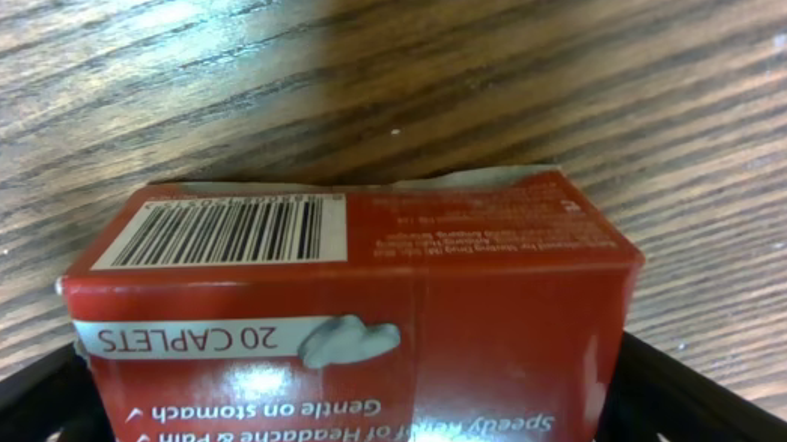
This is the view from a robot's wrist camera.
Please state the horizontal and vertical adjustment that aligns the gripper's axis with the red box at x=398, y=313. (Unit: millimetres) right by 6 millimetres, up by 31 millimetres
